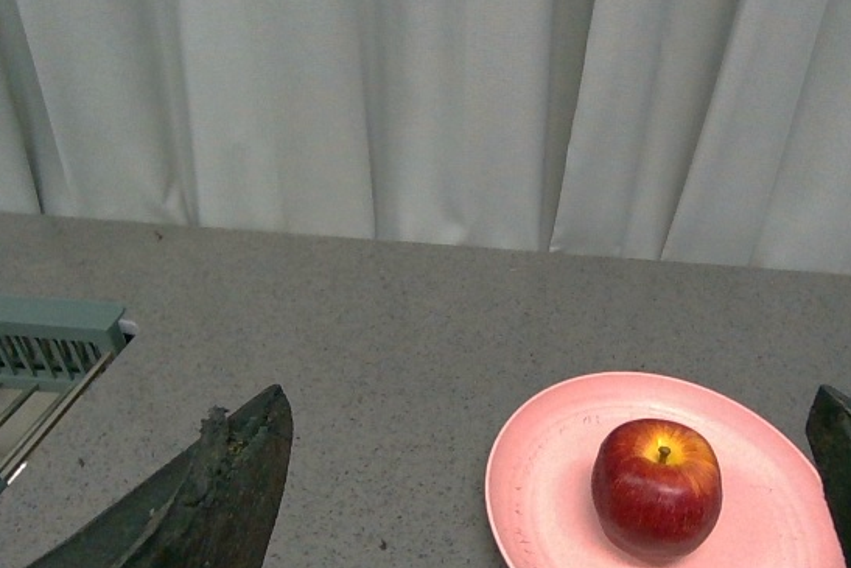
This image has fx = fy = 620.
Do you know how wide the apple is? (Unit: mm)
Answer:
74 mm
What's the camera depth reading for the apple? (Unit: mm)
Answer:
354 mm
